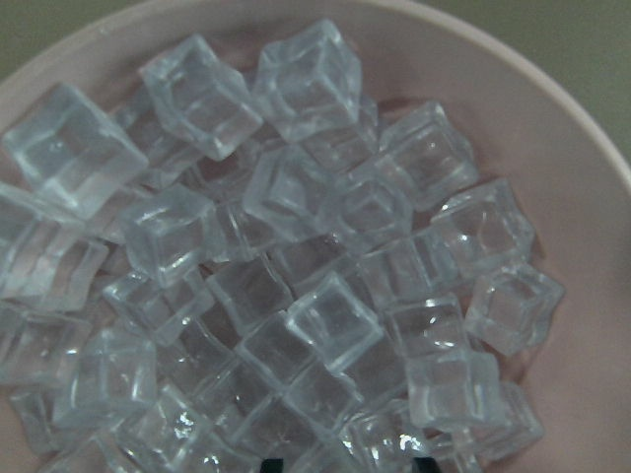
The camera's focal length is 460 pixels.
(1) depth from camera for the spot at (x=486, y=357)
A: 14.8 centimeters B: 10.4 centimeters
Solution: A
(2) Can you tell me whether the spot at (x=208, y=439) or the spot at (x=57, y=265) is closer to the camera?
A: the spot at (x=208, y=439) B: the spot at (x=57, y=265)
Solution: B
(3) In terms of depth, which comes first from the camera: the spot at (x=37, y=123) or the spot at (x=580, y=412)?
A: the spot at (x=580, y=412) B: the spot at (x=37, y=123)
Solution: B
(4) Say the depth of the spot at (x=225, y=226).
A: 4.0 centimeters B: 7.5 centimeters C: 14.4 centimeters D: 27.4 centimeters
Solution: C
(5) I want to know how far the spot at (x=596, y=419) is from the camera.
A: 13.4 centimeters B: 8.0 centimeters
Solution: A
